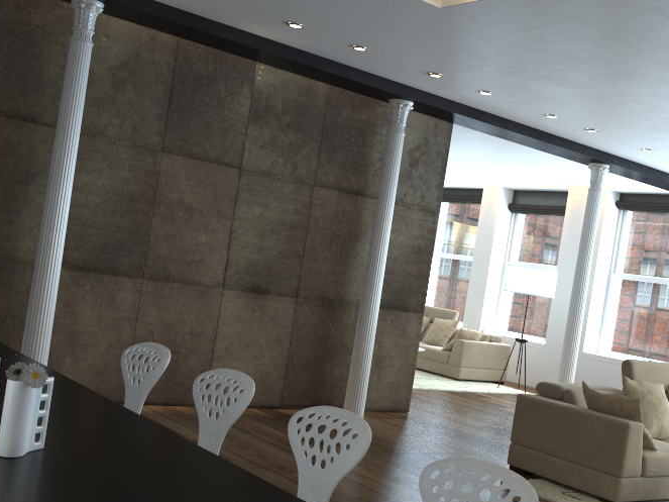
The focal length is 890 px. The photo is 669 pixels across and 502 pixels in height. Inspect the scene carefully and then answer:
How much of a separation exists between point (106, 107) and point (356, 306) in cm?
293

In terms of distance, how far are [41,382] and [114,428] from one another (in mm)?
515

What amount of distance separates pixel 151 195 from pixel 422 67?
237 centimetres

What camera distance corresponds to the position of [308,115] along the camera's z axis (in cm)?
785

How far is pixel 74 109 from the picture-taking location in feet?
20.8

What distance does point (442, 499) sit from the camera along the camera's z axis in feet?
17.9

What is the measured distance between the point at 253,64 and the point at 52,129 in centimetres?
178

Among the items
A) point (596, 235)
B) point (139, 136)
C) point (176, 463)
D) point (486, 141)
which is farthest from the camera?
point (596, 235)

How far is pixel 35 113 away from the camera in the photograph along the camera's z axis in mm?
6482

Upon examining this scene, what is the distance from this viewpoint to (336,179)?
26.5ft

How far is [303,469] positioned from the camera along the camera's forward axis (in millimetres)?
3018

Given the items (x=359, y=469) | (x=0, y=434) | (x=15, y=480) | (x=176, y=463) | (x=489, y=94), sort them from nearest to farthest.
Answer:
(x=15, y=480)
(x=0, y=434)
(x=176, y=463)
(x=359, y=469)
(x=489, y=94)

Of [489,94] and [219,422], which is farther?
[489,94]

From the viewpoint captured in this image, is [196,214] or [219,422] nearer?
[219,422]

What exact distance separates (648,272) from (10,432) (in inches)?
447

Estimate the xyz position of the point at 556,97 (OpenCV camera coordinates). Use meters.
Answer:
(1.85, -1.28, 7.46)

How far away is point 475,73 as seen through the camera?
709 centimetres

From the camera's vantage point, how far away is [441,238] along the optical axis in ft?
51.5

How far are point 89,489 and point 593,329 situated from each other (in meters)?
11.5

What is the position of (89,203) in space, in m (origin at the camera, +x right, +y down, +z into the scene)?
(-1.83, -0.35, 6.76)

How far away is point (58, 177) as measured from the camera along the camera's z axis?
6.32 metres

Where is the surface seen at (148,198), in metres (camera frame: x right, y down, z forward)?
(-1.44, -0.41, 7.03)
